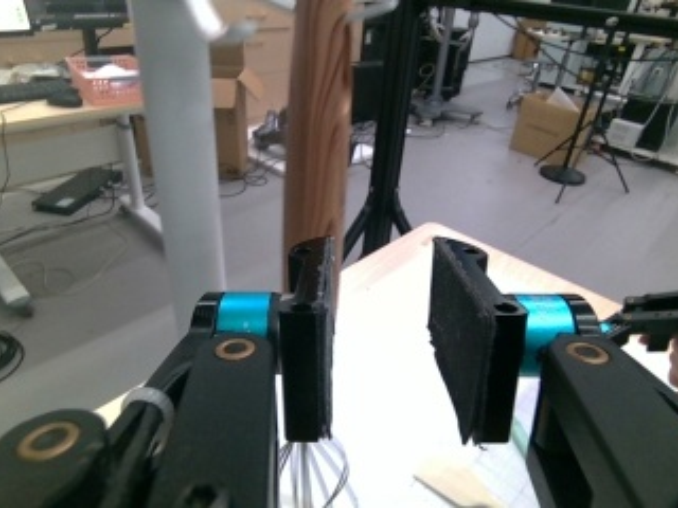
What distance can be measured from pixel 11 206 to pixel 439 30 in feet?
10.88

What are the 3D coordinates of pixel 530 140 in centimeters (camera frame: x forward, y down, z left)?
(308.3, -76.3, -129.1)

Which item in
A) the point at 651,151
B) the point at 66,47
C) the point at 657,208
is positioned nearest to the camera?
the point at 66,47

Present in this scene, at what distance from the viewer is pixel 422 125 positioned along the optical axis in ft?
11.52

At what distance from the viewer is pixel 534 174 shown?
2856 mm

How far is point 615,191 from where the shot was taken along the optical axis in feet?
8.89

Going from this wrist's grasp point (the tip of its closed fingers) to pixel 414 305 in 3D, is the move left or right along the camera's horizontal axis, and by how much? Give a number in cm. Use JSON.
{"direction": "right", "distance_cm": 10.0}

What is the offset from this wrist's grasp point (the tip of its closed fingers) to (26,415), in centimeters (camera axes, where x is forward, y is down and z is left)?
(107.3, 41.4, 82.1)

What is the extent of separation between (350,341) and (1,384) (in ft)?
3.87

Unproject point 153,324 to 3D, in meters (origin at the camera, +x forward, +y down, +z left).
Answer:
(1.501, 0.232, 0.605)

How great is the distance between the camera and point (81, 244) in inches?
72.89

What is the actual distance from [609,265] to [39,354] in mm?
2193

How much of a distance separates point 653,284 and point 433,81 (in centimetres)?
252.3

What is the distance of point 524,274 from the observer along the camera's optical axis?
2.543ft

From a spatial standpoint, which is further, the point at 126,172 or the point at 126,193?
the point at 126,193

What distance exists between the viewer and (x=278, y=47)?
2.95 metres

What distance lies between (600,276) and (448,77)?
8.708 feet

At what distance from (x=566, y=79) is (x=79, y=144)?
377.3cm

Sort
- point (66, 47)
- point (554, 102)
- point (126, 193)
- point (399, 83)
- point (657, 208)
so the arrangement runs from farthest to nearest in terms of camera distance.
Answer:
point (554, 102) > point (657, 208) > point (126, 193) > point (66, 47) > point (399, 83)

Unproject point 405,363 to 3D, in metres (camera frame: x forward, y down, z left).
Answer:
(0.574, 0.136, -0.083)

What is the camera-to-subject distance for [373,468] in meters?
0.45

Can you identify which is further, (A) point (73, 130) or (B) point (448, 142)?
(B) point (448, 142)

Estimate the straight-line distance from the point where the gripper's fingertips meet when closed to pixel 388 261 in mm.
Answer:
655

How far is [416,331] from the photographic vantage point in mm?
626

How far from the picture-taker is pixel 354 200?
2374 millimetres

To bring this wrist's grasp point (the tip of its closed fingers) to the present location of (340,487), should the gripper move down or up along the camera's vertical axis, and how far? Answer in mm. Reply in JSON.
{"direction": "down", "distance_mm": 214}

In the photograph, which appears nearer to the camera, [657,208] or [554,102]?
[657,208]
